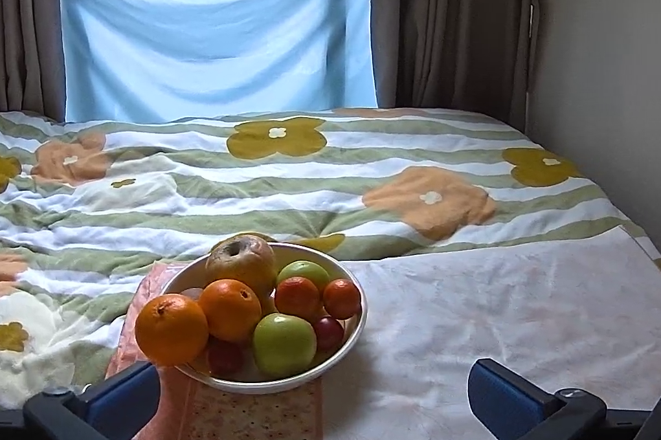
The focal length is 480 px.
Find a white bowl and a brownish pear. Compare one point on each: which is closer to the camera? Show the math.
White bowl: at (346, 347), depth: about 39.6 cm
Brownish pear: at (241, 261), depth: about 44.4 cm
Comparison: 39.6 < 44.4
Closer: white bowl
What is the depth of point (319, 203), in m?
1.017
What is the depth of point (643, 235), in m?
0.846
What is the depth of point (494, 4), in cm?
140.3
